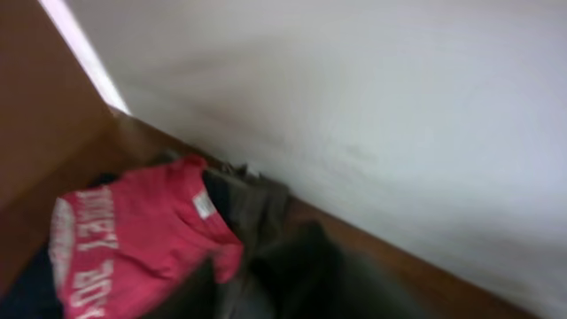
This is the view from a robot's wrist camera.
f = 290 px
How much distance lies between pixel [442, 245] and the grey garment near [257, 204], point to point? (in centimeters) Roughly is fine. Around 27 centimeters.
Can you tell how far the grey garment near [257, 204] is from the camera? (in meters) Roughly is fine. Around 0.45 meters.
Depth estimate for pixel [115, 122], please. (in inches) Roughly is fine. Around 25 inches.
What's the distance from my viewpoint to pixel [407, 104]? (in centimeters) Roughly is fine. Around 28 centimeters.
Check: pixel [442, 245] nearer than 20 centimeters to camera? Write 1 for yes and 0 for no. 0
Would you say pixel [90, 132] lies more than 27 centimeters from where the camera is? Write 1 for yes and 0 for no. 1
